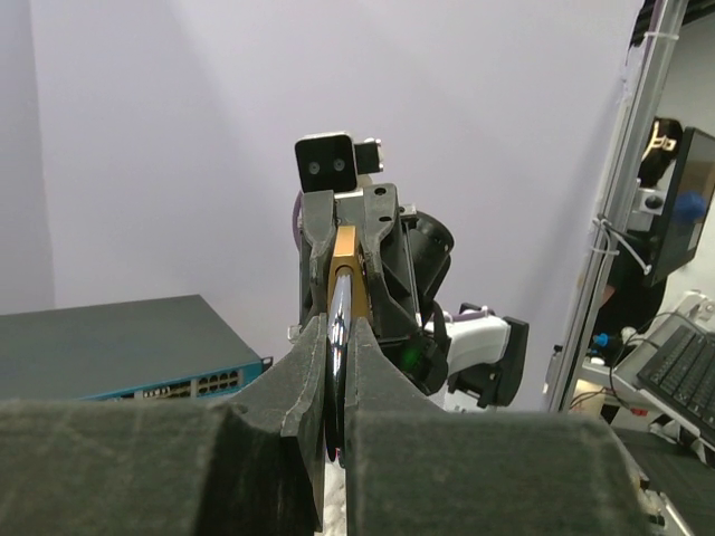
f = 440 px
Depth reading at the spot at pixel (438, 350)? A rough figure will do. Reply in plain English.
I'd estimate 37 cm.

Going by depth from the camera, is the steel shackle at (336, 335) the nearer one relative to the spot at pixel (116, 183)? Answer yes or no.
Yes.

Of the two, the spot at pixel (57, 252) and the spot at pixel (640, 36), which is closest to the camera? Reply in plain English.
That's the spot at pixel (640, 36).

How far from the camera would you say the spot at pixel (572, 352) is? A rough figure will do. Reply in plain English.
The depth is 78 cm.

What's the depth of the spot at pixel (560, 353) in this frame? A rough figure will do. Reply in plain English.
80 cm, roughly.

